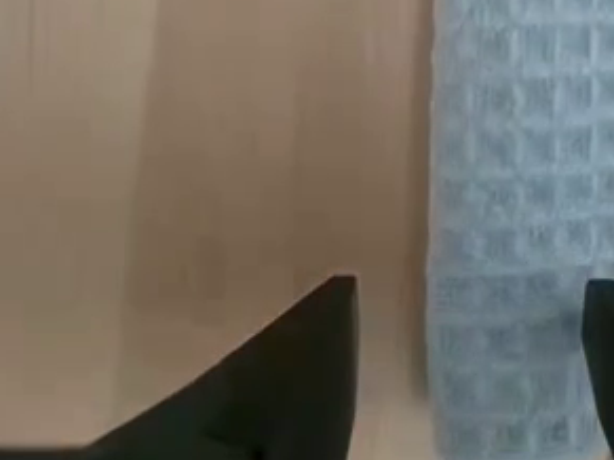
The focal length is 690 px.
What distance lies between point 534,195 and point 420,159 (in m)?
0.020

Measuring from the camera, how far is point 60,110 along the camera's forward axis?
0.352 feet

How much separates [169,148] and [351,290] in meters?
0.036

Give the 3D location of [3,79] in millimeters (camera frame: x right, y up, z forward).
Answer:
(-44, 22, 106)

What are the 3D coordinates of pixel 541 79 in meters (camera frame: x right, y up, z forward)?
(0.038, 0.025, 0.107)

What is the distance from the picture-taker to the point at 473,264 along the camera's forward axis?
0.112m

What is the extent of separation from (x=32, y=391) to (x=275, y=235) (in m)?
0.046

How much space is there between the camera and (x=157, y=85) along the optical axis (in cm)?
10.8

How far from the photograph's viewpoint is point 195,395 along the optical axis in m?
0.071

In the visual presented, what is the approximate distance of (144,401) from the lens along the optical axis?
118mm

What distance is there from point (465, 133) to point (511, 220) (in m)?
0.016

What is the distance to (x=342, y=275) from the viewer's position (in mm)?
107

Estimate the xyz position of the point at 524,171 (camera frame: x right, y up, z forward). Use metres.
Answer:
(0.036, 0.010, 0.109)

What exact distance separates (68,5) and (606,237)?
93mm

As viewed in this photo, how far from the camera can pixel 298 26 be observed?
107 millimetres

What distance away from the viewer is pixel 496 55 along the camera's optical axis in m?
0.106

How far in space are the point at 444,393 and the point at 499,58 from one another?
0.188 ft

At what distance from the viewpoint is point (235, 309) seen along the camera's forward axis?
0.116 metres
